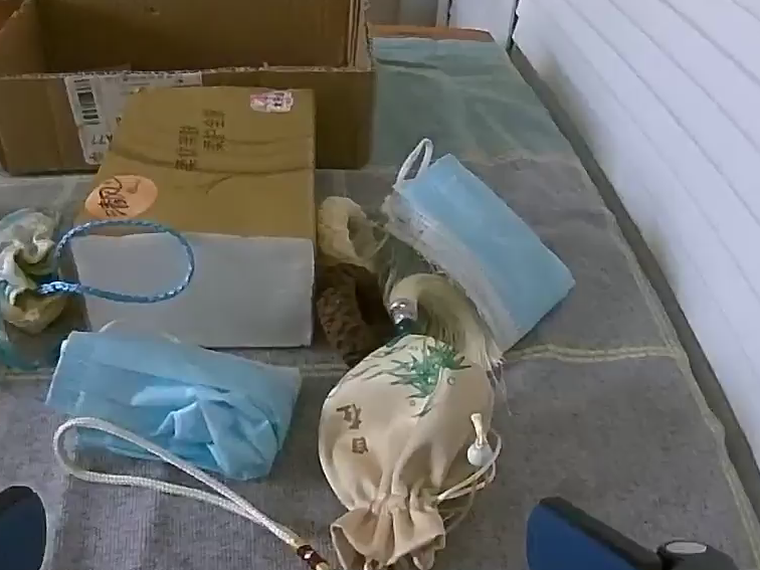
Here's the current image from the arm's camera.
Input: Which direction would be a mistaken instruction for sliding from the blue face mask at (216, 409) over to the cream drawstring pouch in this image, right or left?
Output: Left
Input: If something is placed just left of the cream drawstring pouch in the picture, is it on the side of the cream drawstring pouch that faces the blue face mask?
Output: Yes
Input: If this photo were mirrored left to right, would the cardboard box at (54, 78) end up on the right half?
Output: Yes
